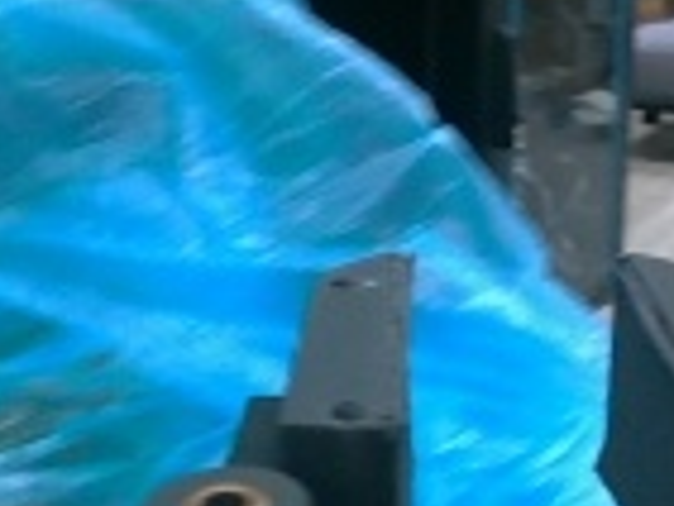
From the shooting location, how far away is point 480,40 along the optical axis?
153.2 centimetres

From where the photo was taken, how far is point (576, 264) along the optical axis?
200.3cm

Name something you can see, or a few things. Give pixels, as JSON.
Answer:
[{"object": "bag", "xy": [16, 260]}]

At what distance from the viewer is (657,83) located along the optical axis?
3.249 meters

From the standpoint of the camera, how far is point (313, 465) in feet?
0.277

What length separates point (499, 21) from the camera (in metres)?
1.574

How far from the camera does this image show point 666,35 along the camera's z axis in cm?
324.8
